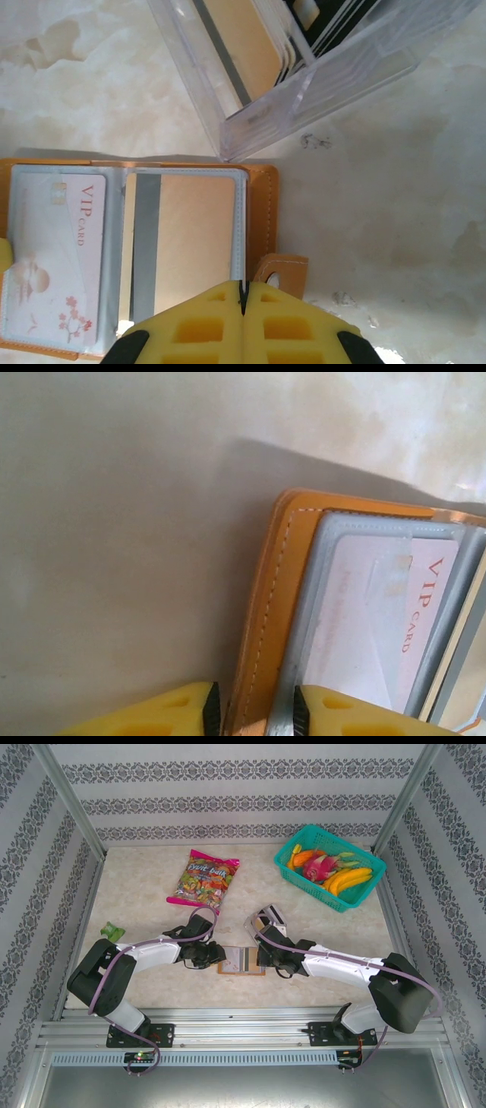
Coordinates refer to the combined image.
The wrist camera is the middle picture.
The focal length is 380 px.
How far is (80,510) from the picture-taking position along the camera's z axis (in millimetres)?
69

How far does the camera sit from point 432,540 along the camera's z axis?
0.101 m

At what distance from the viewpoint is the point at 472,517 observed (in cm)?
11.8

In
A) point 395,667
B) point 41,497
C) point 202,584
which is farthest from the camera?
point 395,667

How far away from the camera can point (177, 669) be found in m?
0.090

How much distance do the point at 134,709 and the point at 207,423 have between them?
5.9 centimetres

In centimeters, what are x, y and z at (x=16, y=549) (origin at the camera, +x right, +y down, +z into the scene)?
(-4.0, -0.1, 6.6)

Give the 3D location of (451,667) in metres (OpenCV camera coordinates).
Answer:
(0.076, 0.042, 0.132)

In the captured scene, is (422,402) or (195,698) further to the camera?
(422,402)

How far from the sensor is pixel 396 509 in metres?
0.092

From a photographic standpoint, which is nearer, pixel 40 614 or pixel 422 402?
pixel 40 614

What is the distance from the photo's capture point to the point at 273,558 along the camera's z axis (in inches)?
3.06

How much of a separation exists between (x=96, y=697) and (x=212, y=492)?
2.04 inches

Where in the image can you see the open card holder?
(260,619)

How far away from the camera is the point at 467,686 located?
14.7cm

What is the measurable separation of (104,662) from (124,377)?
57 millimetres

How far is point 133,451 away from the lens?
0.070 m

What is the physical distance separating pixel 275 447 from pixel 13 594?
60mm
